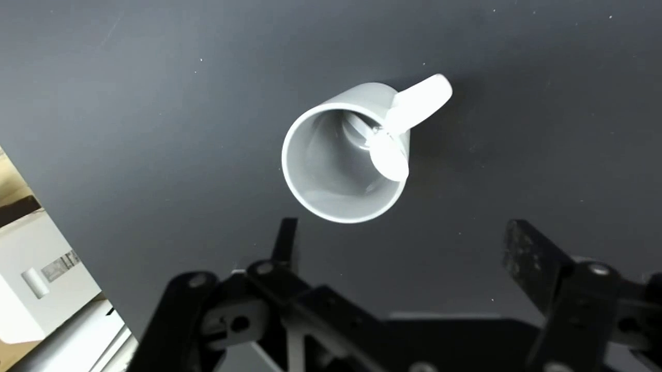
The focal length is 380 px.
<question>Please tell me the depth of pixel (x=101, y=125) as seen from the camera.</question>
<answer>0.455 m</answer>
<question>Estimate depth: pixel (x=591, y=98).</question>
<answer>0.309 m</answer>
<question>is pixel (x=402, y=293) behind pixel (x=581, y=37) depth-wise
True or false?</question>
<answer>True</answer>
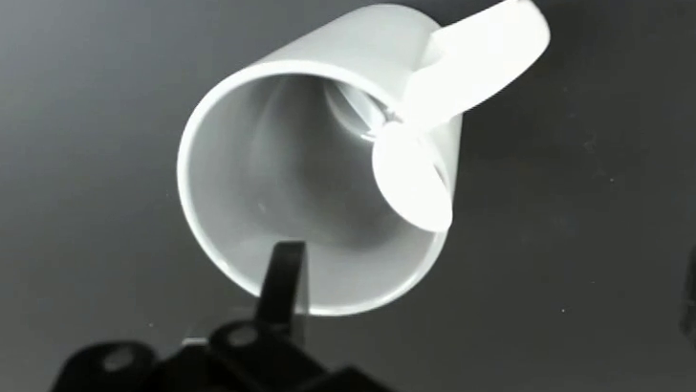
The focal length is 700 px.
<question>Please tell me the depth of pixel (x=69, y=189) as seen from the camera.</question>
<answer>0.399 m</answer>
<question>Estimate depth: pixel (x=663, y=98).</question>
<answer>0.296 m</answer>
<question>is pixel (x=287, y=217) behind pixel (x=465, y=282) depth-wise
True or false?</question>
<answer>False</answer>
